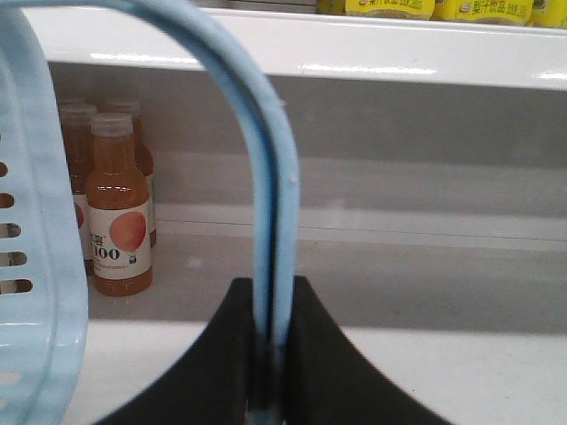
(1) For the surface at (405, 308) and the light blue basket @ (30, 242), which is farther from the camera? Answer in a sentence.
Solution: That would be the surface at (405, 308).
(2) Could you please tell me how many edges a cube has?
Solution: A cube has twelve edges.
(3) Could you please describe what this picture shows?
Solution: A light blue plastic basket with a curved handle is in front of a mostly empty white shelf, with a few reddish-brown bottles at the left, some yellow items on the shelf above, and a dark gripper at the bottom.
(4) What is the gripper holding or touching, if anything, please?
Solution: The gripper appears to be holding the light blue handle of the basket.
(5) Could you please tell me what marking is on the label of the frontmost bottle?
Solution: A red, rounded shape and "100"
